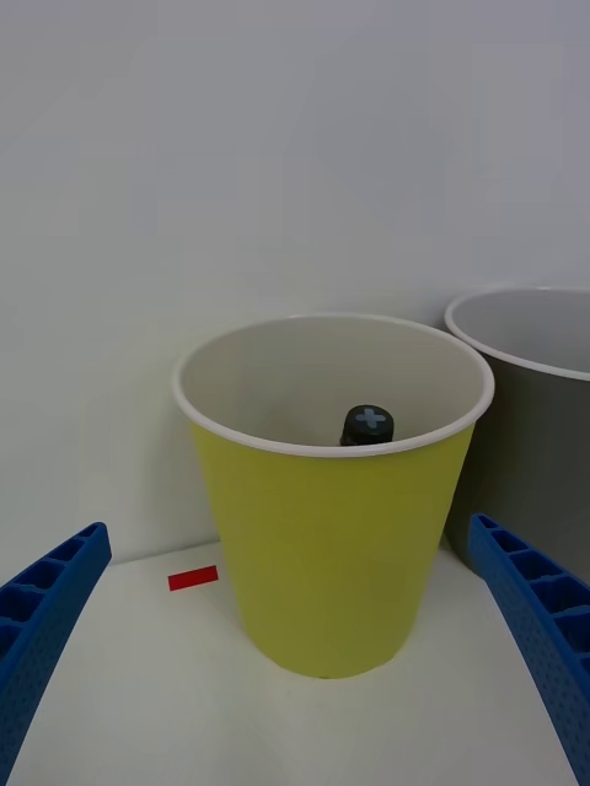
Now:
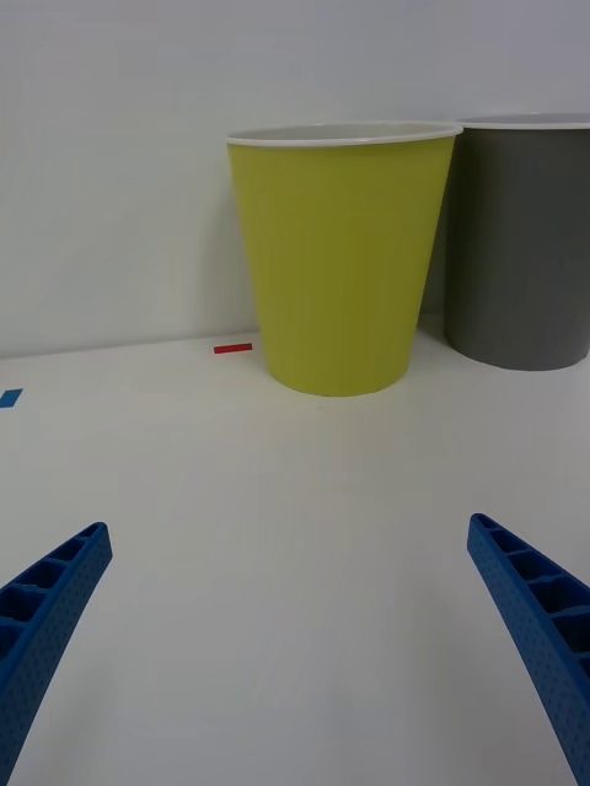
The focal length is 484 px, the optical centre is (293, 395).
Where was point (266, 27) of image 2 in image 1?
[223, 218]
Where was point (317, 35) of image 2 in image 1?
[288, 223]
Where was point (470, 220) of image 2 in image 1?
[487, 446]
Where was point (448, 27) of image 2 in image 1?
[438, 209]
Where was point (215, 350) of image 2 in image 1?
[170, 582]
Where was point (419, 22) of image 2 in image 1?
[407, 205]
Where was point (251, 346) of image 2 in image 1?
[216, 573]
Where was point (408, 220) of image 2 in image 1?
[435, 502]
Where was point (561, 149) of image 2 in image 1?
out of view
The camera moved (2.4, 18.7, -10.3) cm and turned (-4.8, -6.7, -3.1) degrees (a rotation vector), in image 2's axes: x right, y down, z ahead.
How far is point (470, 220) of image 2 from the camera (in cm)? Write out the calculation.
Match in image 1: (487, 446)
Lens distortion: small
Corrected for the turn = (487, 446) rotated by (4.8, 6.7, 3.1) degrees = (553, 419)
Parallax in y = 419 - 220 = 199 px
Pixels from centre = 419 - 395 = 24 px
Depth = (focal length * move down - pixels from centre * move ahead) / parallax = (484 * 18.7 - 24 * (-10.3)) / 199 = (9050.8 - (-247.2)) / 199 = 9298 / 199 = 46.7 cm
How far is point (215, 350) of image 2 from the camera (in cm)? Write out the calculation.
Match in image 1: (170, 582)
Lens distortion: small
Corrected for the turn = (170, 582) rotated by (4.8, 6.7, 3.1) degrees = (223, 528)
Parallax in y = 528 - 350 = 178 px
Pixels from centre = 528 - 395 = 133 px
Depth = (focal length * move down - pixels from centre * move ahead) / parallax = (484 * 18.7 - 133 * (-10.3)) / 178 = (9050.8 - (-1369.9)) / 178 = 10420.7 / 178 = 58.5 cm
